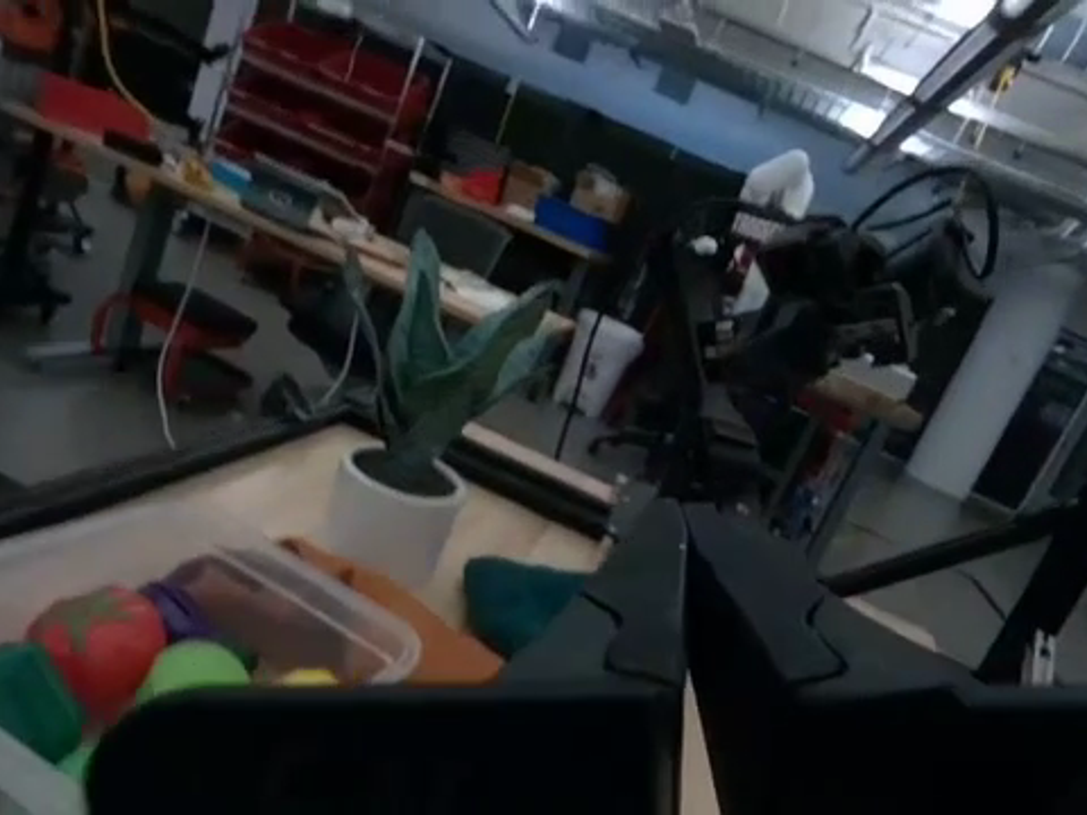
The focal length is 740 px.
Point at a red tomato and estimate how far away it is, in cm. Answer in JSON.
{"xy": [96, 632], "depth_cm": 32.1}
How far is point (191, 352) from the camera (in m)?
3.152
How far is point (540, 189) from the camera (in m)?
5.026
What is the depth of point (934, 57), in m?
4.209
